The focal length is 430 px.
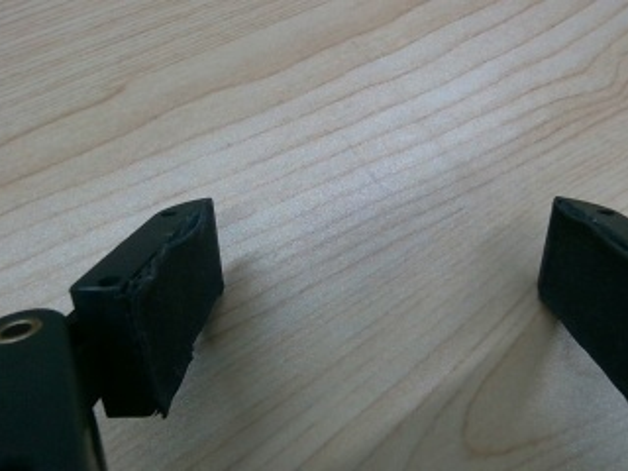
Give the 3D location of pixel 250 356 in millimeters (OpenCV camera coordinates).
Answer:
(-14, 27, 98)

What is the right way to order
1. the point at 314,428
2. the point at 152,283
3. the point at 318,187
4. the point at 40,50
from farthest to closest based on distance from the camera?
the point at 40,50 > the point at 318,187 > the point at 314,428 > the point at 152,283

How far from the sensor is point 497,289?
0.099m

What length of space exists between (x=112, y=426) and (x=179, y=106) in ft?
0.282

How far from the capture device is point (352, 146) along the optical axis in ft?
0.390

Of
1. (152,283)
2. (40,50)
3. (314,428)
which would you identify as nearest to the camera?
(152,283)

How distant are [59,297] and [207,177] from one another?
45mm

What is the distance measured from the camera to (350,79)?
12.9 centimetres

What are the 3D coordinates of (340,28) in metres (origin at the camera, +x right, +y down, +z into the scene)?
(0.009, -0.068, 0.139)

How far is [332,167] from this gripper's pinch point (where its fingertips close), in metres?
0.020

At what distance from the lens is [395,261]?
0.104 m

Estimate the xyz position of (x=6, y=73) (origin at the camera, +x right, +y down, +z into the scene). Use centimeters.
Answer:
(-9.4, -5.0, 13.9)

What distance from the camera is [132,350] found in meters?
0.066

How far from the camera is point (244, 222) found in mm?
112

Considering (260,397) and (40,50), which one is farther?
(40,50)

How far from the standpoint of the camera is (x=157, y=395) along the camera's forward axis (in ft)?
0.227

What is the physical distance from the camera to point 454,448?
0.282ft

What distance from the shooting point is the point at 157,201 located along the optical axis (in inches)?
4.58

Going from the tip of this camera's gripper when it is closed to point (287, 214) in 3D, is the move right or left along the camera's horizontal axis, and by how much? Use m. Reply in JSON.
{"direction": "left", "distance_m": 0.021}

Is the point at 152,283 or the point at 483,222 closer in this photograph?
the point at 152,283

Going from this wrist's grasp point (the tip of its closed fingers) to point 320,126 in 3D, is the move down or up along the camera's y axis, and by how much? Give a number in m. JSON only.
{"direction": "up", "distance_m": 0.027}

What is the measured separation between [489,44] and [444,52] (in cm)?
1.5

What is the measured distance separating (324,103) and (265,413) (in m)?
0.085

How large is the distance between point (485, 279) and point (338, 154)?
5.1 centimetres

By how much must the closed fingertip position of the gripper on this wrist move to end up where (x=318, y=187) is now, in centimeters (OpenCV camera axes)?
(-1.3, -0.8, 0.8)

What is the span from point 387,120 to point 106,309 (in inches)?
3.50

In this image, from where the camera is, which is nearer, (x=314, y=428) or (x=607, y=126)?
(x=314, y=428)
